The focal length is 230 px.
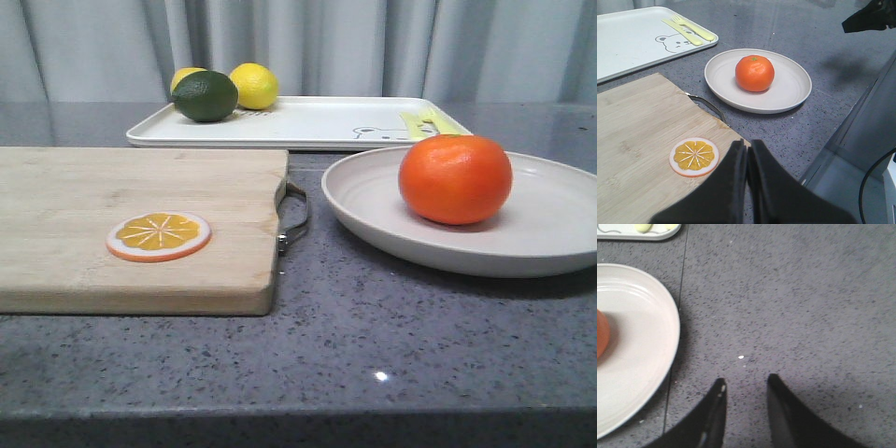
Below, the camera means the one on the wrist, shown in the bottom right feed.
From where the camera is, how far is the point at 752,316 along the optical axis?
0.28m

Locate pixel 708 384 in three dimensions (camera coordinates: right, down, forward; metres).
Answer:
(-0.037, 0.056, 0.236)

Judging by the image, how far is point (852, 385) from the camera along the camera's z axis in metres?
0.24

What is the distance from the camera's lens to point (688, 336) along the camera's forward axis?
0.26 metres

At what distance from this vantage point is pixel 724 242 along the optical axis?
1.109 ft

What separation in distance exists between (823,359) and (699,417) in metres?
0.20

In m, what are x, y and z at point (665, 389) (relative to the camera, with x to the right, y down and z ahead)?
(-0.080, 0.059, 0.234)

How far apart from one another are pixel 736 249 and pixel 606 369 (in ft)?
0.73

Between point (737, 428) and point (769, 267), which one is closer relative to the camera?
point (737, 428)

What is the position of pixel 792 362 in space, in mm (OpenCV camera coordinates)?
(51, 35, 248)

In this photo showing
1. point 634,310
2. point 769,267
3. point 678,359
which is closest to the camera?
point 678,359

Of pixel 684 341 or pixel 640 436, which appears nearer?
pixel 640 436

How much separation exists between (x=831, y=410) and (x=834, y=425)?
0.01m

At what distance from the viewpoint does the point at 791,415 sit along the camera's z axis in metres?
0.08

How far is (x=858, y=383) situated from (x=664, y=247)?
302 mm

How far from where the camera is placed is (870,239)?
1.128 feet

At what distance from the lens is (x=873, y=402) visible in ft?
0.76

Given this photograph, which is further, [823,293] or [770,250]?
[770,250]

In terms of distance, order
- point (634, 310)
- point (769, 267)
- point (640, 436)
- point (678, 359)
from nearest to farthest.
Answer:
1. point (640, 436)
2. point (678, 359)
3. point (634, 310)
4. point (769, 267)

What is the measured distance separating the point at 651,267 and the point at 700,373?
0.17 metres

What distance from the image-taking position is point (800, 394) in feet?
0.76

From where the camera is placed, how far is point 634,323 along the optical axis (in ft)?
0.89

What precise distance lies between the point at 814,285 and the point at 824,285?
0.044 feet
